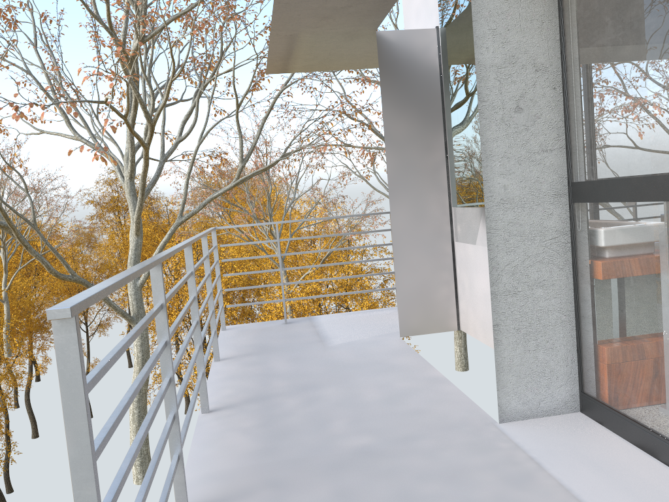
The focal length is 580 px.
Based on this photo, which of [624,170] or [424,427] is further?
[624,170]

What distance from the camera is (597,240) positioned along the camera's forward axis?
251 centimetres

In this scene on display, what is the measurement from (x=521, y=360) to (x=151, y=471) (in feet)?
5.69

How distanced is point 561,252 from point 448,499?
1.24 metres

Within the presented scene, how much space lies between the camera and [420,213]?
443 cm

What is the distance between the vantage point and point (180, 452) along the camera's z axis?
2100 millimetres

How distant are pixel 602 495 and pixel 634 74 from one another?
3963mm

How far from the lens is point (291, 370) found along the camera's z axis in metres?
3.82

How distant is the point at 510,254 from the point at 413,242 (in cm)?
181

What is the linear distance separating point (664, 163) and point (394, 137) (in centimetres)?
179

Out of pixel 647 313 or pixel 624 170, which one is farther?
pixel 624 170

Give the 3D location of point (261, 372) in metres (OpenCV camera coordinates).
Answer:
(-0.49, 0.85, 3.84)

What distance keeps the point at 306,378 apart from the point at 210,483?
1341mm

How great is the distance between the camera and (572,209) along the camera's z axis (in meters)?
2.65

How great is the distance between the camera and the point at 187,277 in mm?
2882

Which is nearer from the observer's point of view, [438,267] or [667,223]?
[667,223]

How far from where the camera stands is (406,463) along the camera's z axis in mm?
2367

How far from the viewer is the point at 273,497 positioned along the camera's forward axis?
219 cm

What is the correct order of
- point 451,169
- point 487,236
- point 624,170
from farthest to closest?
point 624,170, point 451,169, point 487,236

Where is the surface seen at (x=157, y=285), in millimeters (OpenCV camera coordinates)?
(-625, 142, 2050)

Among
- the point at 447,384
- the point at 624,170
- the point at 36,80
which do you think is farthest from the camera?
the point at 36,80

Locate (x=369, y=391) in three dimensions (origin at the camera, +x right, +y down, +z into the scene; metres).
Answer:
(0.20, 0.83, 3.28)

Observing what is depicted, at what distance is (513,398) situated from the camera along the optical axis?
269 cm
